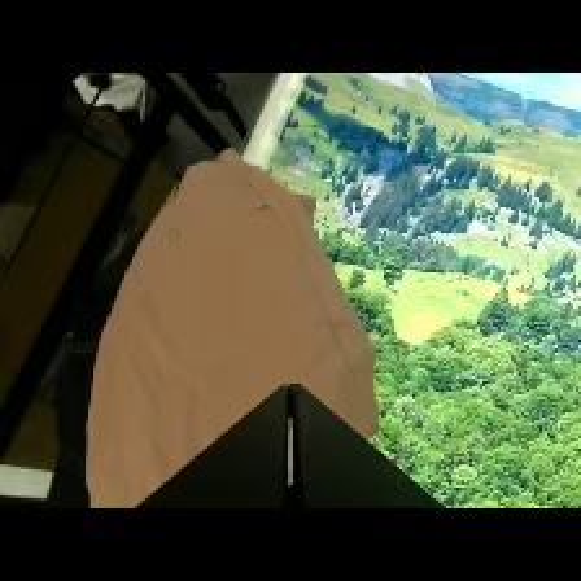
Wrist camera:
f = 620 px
Question: Which object lies further away from the lens, point (201, 377) or point (369, 89)?
[1] point (201, 377)
[2] point (369, 89)
Answer: 2

Question: What's the range from the camera to point (408, 188)?
[1] 1.416 m
[2] 0.933 m
[3] 0.615 m
Answer: 3

Question: For this image, determine the depth of point (286, 120).
[1] 3.239 m
[2] 0.699 m
[3] 6.972 m
[4] 1.505 m
Answer: 2

Question: Does the camera see point (460, 99) from a shorter distance than point (351, 341)?
[1] No
[2] Yes
Answer: 1

Question: How far is point (136, 328) from where the picture was taken?
[1] 0.814 m
[2] 1.140 m
[3] 0.581 m
[4] 1.598 m
Answer: 3

